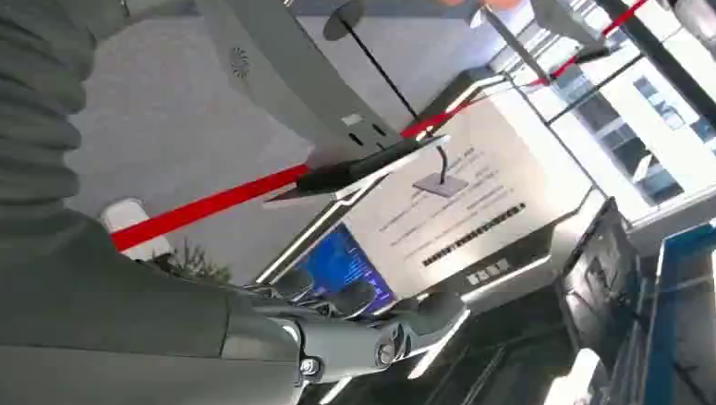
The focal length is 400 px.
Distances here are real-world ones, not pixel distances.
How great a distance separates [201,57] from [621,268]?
2.873 m

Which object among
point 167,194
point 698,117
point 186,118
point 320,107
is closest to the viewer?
point 320,107

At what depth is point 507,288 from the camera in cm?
490.2

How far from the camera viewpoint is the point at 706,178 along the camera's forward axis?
399.1cm

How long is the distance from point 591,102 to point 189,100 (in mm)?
4261

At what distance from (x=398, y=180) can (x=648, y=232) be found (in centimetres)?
269.1

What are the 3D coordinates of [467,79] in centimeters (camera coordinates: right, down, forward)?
(129.6, -146.0, 480.9)

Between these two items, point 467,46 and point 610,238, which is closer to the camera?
point 610,238

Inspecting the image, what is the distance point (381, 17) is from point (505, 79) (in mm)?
3047

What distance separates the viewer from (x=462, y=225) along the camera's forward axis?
16.365ft

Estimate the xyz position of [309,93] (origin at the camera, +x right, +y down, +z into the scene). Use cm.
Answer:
(-12.6, -28.4, 104.3)

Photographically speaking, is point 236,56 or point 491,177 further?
point 491,177

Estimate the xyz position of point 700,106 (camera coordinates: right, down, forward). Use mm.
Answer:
(3194, -893, 3805)

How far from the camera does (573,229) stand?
4362 mm

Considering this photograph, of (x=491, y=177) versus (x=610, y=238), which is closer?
(x=610, y=238)

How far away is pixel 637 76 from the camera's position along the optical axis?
4.109 m

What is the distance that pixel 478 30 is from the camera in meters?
3.854

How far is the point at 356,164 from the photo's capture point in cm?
96.6

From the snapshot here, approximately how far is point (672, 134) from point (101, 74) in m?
4.861

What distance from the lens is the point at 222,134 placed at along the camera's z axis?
8.057 feet

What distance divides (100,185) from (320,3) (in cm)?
153.1

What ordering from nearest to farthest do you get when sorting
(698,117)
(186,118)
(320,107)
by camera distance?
1. (320,107)
2. (186,118)
3. (698,117)

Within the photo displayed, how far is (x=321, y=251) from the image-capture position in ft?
17.652
